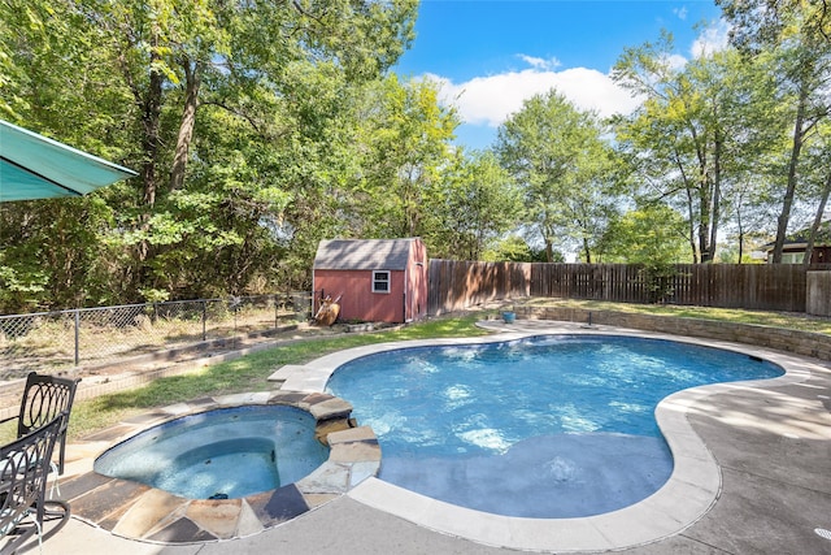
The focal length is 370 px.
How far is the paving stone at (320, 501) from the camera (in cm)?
284.0
